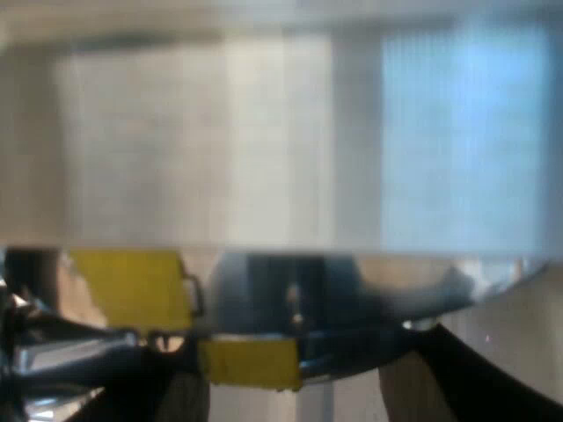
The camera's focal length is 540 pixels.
- How far off is the spot at column 427, row 379 from whoever took this picture? (in inches)
- 3.0 inches
- How far off is the spot at column 422, row 363 from whoever took this picture? (in inches)
- 3.1 inches
- Work out how far the spot at column 422, row 363 is from the spot at column 427, row 379. (in inches)
- 0.1 inches
